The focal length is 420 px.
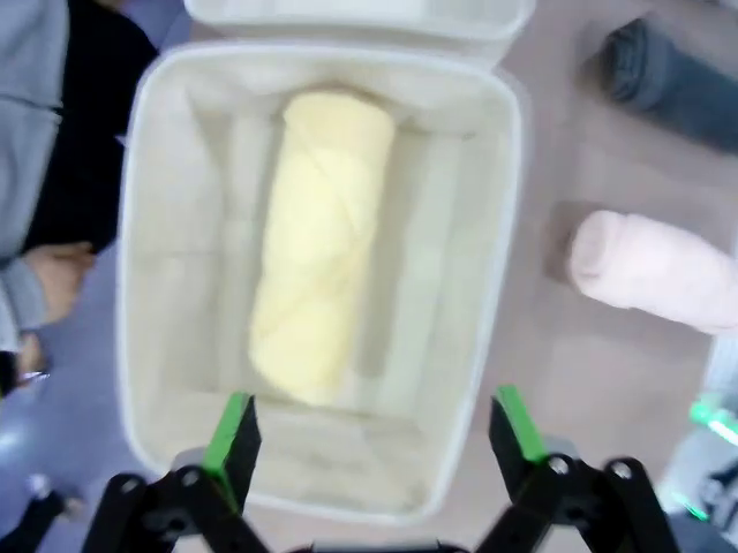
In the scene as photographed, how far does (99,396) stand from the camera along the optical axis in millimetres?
1330

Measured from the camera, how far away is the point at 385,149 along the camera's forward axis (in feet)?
0.932

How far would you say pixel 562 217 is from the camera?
0.337 meters

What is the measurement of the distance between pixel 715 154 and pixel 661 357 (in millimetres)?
222

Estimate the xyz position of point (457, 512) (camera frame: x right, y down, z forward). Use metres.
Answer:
(0.095, 0.245, 0.395)

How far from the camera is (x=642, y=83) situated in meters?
0.257

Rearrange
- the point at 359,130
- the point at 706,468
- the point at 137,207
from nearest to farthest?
1. the point at 137,207
2. the point at 359,130
3. the point at 706,468

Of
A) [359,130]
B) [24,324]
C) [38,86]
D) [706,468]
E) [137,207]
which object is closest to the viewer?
[137,207]

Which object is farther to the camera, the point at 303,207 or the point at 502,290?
the point at 502,290

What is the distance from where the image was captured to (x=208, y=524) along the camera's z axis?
79 millimetres

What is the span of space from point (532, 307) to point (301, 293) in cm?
20.4

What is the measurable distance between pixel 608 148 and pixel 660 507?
0.338 meters

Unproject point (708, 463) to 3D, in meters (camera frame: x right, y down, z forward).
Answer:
(0.546, 0.291, 0.463)

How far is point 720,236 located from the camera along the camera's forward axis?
1.073ft

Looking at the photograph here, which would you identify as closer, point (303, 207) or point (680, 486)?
point (303, 207)

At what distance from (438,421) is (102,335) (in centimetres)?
143.1

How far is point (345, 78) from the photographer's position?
0.243 m

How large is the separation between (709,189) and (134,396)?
544 millimetres

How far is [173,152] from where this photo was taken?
250mm

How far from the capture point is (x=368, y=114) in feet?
0.884

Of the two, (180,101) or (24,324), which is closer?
(180,101)

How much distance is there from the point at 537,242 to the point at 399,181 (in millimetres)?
131

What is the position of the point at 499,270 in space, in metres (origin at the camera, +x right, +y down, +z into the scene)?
(0.070, -0.007, 0.215)
